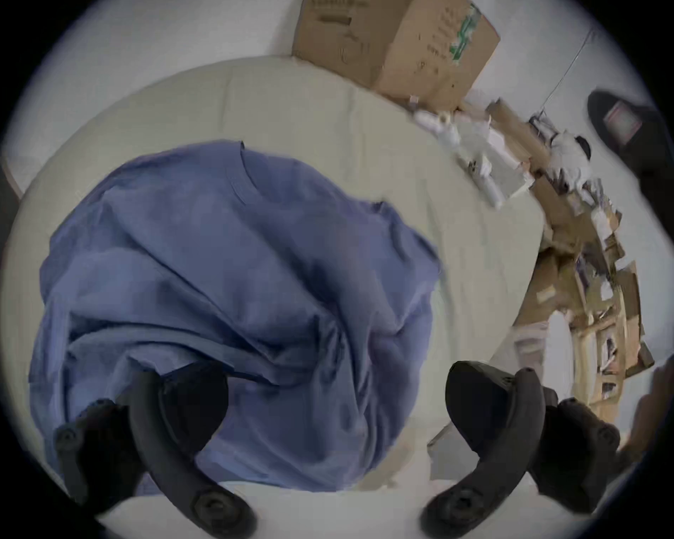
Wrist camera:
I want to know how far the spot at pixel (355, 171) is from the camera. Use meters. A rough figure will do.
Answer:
Maybe 0.24 m.
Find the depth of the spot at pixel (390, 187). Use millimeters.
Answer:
It's about 242 mm away.
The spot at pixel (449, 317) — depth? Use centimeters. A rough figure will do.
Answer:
It's about 19 cm away.
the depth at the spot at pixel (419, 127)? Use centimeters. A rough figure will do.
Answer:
That's 39 cm.
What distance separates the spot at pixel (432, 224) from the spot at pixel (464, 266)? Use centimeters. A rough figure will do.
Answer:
Straight line: 7 cm.
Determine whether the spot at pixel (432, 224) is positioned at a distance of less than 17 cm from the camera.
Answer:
No
